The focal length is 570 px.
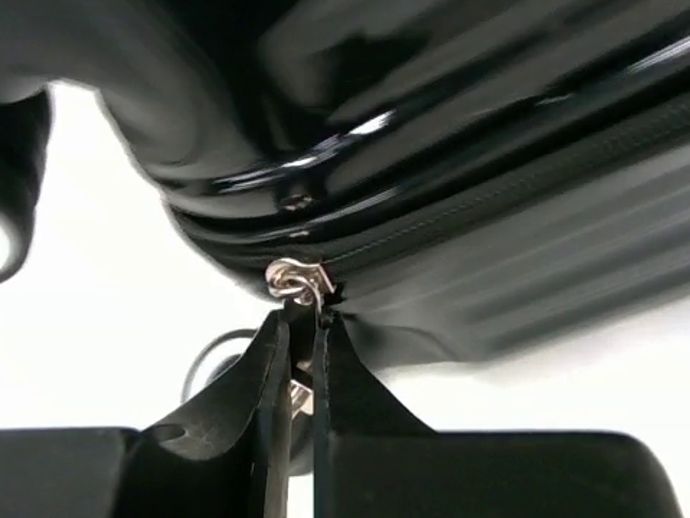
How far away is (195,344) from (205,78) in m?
0.232

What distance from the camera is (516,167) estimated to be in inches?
4.53

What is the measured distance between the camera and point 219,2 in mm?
83

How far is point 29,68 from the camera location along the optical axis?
90mm

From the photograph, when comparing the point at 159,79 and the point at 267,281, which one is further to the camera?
the point at 267,281

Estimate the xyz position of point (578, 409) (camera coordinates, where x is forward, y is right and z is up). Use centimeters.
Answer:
(20.1, 8.2, -5.3)

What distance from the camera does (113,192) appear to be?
0.414 m

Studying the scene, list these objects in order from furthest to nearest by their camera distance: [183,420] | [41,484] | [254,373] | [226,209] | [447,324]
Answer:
[447,324]
[226,209]
[254,373]
[183,420]
[41,484]

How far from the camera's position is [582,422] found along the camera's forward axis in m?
0.199

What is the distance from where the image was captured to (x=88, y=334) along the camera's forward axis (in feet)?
1.158

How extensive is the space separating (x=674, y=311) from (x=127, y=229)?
32.4 cm

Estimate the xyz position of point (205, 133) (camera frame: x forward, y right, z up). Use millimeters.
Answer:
(104, -26, 23)

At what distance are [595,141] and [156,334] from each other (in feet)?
0.888

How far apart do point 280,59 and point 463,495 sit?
0.079 meters

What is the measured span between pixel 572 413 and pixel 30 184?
7.19 inches

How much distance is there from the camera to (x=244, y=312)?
29.8 centimetres

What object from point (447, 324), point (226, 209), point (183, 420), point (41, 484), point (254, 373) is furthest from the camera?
point (447, 324)

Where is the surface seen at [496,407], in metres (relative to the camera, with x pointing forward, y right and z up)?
(0.215, 0.057, -0.056)

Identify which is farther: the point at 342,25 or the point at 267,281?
the point at 267,281

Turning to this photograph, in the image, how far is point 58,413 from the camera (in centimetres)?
33.3

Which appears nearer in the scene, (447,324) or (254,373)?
(254,373)

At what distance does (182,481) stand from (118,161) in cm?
43.1

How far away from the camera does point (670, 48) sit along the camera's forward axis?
0.339ft
